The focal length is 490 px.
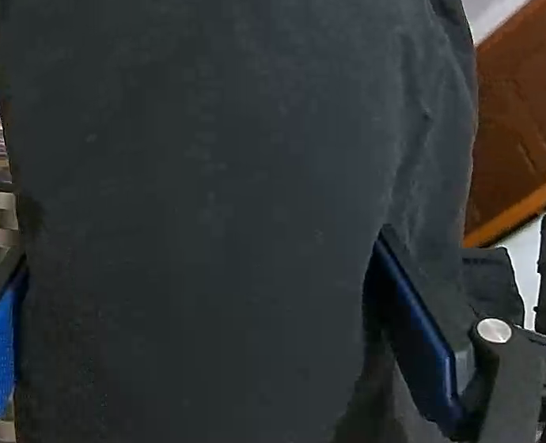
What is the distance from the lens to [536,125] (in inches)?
74.94

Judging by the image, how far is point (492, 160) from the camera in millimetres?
2041

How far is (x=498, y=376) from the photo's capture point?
7.1 cm

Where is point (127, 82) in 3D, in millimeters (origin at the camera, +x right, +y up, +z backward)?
(-32, 30, -99)

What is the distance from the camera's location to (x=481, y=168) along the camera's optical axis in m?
2.078

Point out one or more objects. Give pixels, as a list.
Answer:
- black jacket (209, 198)

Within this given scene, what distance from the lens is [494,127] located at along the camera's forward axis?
2038 mm

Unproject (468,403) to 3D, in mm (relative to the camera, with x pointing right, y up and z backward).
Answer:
(32, -32, -72)

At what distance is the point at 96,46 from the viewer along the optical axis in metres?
0.098

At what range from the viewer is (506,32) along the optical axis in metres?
1.995

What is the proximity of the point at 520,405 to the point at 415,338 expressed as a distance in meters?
0.028

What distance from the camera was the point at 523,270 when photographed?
1.352m
